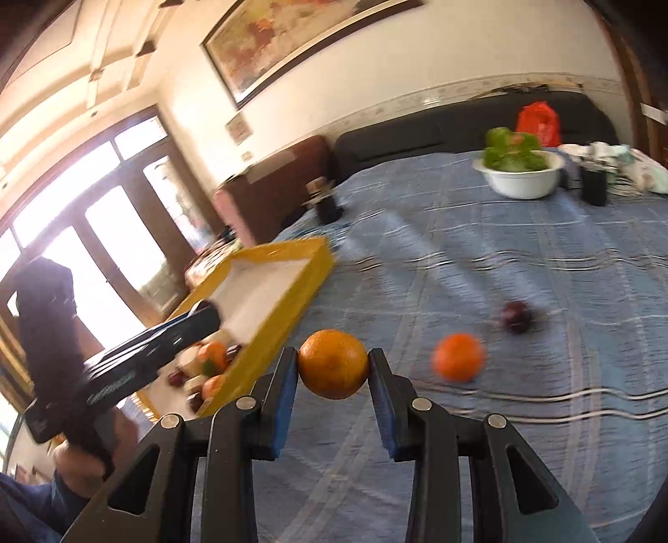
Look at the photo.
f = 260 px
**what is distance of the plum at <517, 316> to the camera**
0.16 meters

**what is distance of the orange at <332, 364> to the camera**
0.11 meters

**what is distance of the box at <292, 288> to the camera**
0.30 meters

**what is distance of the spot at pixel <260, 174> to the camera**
1.42 meters

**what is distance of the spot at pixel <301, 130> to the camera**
1.89 meters

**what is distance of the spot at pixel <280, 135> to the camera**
2.03 meters

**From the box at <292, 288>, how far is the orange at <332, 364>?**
0.20 meters

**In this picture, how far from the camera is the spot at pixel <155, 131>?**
2.37 meters

